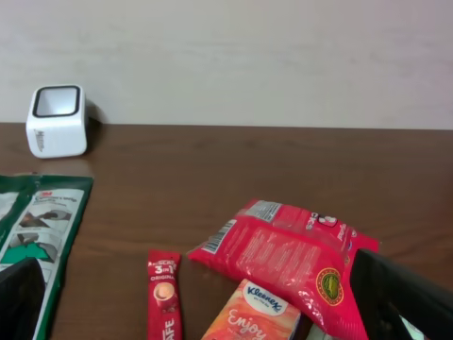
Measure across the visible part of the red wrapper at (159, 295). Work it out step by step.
Actual size: about 2.6 cm
Endpoints: (148, 295), (177, 295)
Size in the image = 177 - 148 = 29 px
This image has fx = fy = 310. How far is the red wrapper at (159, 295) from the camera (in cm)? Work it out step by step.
Depth = focal length * actual size / size in the image = 310 * 2.6 / 29 = 27.8 cm
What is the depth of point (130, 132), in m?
0.582
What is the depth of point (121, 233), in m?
0.350
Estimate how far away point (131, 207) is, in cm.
39.0
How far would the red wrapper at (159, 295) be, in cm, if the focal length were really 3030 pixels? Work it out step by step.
Depth = focal length * actual size / size in the image = 3030 * 2.6 / 29 = 271.7 cm
